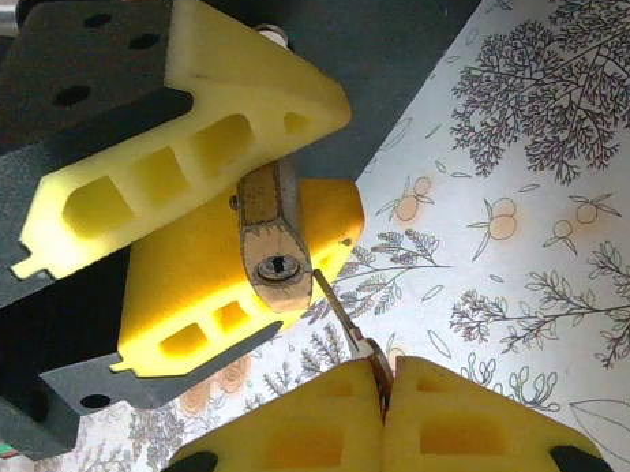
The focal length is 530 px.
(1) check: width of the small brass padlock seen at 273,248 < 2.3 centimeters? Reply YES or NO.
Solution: YES
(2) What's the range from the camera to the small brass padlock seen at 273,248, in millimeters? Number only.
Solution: 99
